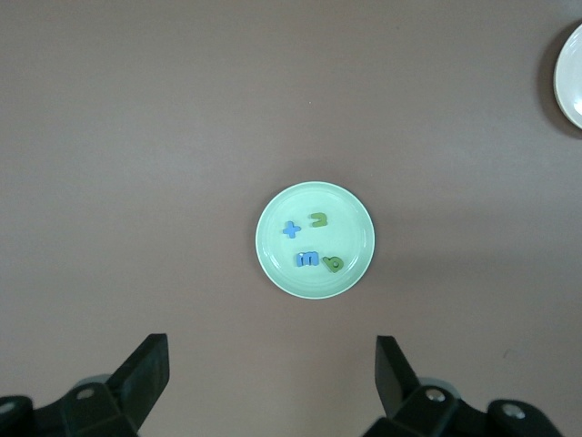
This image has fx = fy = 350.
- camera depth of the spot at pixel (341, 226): 611 mm
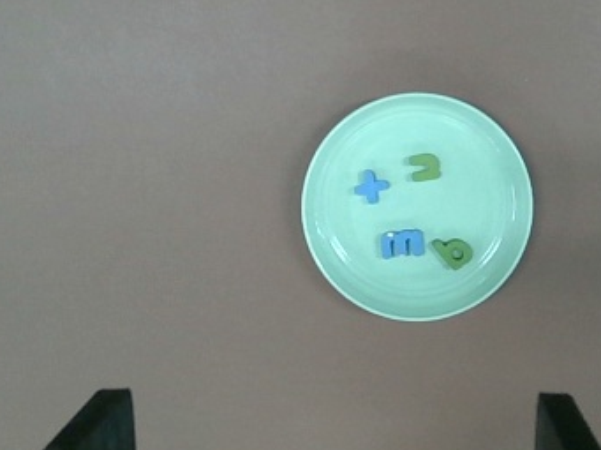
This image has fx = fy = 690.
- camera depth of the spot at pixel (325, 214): 610 mm
